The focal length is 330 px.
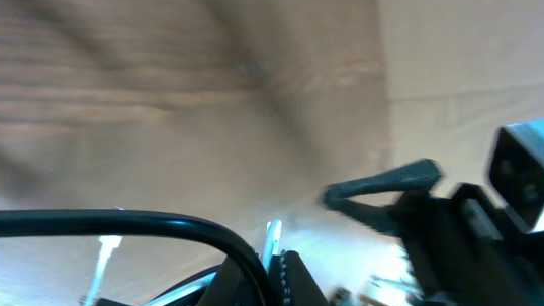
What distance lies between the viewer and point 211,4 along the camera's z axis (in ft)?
1.29

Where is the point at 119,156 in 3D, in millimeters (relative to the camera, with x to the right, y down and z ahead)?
(-143, 3, 304)

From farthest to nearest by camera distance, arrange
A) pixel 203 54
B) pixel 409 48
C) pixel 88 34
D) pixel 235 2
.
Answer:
pixel 409 48
pixel 235 2
pixel 203 54
pixel 88 34

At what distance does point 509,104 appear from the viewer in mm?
703

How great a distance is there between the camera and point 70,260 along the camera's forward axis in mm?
270

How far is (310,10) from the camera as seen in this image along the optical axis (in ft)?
1.86

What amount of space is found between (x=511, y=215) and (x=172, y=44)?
329 mm

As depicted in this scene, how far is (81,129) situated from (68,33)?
0.265 feet

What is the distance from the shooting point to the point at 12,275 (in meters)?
0.24

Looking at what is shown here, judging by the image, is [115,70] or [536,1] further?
[536,1]

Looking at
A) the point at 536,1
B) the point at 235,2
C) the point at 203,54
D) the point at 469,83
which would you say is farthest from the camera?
the point at 469,83

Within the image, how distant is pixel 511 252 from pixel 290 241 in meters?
0.36

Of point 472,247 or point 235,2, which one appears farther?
point 235,2

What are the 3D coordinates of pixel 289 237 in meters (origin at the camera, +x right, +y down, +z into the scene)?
(0.027, 0.133, 0.514)

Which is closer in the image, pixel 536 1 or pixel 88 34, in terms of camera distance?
pixel 88 34

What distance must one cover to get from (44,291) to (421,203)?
295mm

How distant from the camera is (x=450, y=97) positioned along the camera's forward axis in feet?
2.52

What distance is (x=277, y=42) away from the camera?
0.49m

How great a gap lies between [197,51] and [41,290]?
0.28 m

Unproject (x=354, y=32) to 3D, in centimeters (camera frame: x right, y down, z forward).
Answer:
(17.6, -25.8, 70.7)

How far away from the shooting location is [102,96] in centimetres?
29.2

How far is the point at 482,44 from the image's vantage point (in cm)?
70.4

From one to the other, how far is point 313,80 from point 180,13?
27.9 cm
